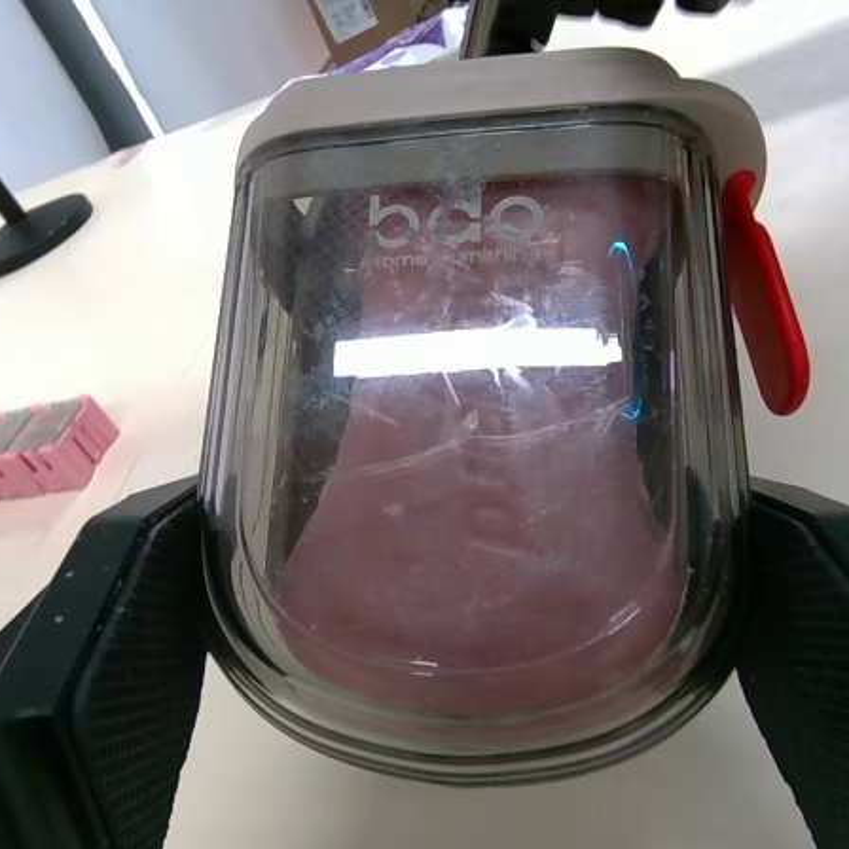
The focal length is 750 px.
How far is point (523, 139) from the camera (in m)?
0.092
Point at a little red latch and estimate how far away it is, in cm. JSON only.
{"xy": [762, 304], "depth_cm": 9.8}
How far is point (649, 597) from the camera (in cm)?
7.8
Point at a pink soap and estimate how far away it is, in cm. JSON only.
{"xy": [480, 569], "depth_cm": 8.1}
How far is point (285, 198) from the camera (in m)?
0.098
